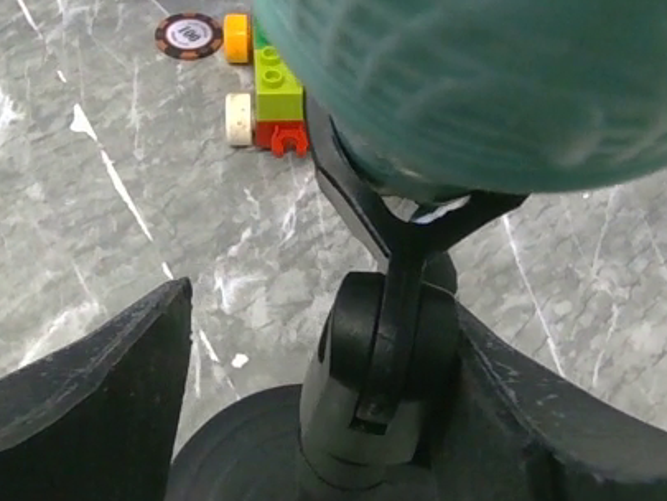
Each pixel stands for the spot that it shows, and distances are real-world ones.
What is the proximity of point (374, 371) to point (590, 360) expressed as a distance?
0.755 ft

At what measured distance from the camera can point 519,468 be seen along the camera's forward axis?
0.07 metres

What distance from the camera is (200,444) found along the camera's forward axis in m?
0.28

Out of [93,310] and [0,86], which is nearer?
[93,310]

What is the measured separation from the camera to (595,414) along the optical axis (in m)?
0.08

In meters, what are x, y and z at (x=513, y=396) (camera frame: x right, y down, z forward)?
(0.022, 0.018, 0.089)

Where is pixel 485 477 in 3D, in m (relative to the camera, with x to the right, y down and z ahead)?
(0.019, 0.028, 0.090)

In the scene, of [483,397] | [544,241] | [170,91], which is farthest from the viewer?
[170,91]

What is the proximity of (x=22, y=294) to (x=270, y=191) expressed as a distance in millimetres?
125

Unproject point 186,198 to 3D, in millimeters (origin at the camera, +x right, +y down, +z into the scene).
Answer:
(-72, -26, 352)

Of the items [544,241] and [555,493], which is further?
[544,241]

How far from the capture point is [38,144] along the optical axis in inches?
14.29

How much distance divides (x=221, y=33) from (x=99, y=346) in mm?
344

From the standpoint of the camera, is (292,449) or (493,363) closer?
(493,363)

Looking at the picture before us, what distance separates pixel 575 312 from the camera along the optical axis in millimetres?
335

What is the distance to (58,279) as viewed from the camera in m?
0.32

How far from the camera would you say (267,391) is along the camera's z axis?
0.29 metres

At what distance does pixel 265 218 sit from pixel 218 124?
68mm

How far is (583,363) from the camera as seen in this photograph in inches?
12.63

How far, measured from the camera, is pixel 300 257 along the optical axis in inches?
13.33

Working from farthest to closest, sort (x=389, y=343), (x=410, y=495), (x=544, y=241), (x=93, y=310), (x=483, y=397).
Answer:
1. (x=544, y=241)
2. (x=93, y=310)
3. (x=410, y=495)
4. (x=389, y=343)
5. (x=483, y=397)

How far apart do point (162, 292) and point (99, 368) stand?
0.130 feet

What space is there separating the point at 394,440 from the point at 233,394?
0.563 feet
